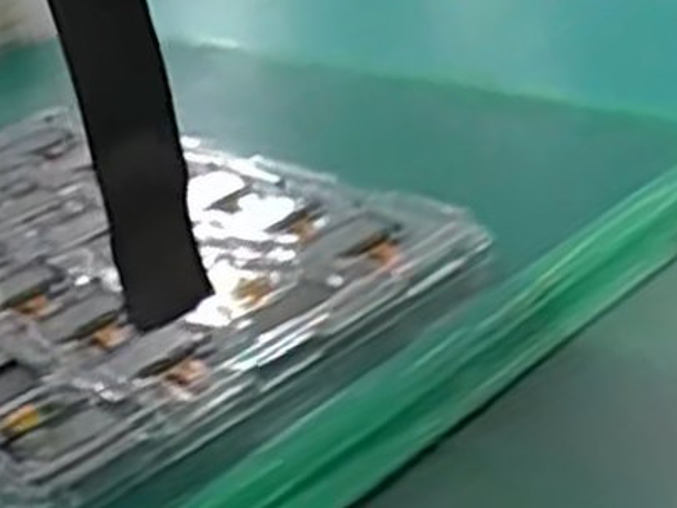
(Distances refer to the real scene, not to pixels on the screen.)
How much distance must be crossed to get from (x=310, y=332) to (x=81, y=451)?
114 millimetres

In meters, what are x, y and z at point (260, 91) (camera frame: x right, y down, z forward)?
(-0.054, -0.113, 0.887)

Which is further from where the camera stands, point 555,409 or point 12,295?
point 12,295

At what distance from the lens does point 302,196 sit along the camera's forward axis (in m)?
0.67

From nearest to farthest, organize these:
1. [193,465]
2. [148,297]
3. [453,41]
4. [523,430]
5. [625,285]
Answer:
[148,297], [193,465], [523,430], [625,285], [453,41]

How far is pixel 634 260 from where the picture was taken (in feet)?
2.02

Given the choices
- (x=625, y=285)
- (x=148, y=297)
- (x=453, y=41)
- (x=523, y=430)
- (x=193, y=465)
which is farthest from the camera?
(x=453, y=41)

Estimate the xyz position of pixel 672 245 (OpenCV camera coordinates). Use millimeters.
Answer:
(159, -4, 631)

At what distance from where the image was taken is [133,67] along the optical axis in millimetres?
295

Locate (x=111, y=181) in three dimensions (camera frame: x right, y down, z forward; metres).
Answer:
(-0.053, -0.017, 0.297)

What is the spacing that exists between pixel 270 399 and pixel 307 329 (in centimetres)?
4.3

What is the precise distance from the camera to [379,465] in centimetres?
49.8

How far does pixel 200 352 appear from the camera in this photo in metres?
0.54

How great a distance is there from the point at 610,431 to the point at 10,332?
0.27 meters

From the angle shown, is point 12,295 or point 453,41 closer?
point 12,295

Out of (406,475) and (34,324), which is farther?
(34,324)

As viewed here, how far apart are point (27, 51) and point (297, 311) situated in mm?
511

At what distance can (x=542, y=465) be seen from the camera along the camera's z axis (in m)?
0.53

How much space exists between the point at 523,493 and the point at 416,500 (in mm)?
49

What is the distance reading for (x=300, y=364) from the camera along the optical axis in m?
0.54

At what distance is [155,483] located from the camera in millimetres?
480

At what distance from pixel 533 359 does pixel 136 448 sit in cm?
17.8

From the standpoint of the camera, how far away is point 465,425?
52.8cm
